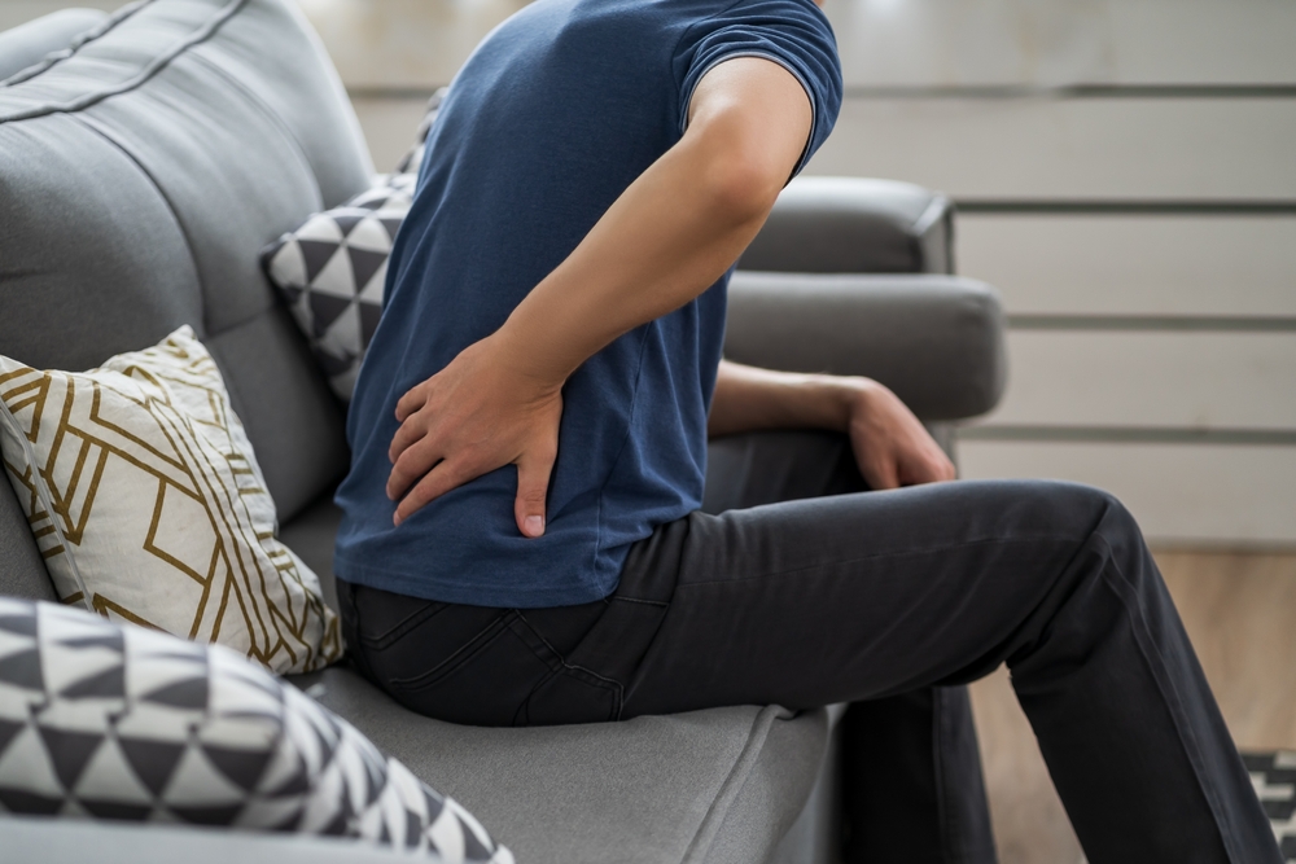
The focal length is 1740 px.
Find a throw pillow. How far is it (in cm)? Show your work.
Location: (346, 266)
Edge pixels: (315, 356), (442, 87)
Span in the image = √((442 - 315)² + (356 - 87)²) = 297 px
Real span ≈ 32.0 cm
Distance from the camera = focal length × real span / span in the image = 1740 × 32.0 / 297 = 187.5 cm
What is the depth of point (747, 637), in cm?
140.7
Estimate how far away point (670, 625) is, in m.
1.40
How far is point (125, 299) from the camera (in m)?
1.55
